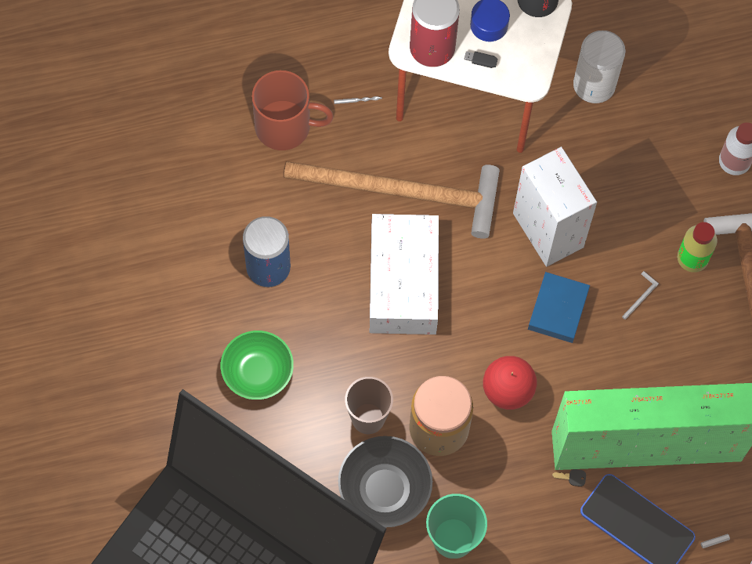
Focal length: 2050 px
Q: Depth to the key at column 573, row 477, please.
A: About 2.95m.
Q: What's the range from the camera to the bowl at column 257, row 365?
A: About 3.01m.
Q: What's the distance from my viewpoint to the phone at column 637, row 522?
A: About 2.93m.
